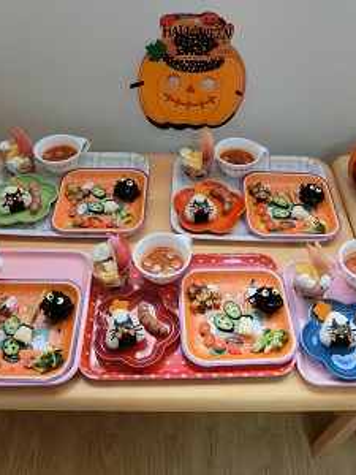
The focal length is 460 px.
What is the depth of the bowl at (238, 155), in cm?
103.7
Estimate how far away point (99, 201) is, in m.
1.009
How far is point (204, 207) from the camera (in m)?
0.995
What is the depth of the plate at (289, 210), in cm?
102.4
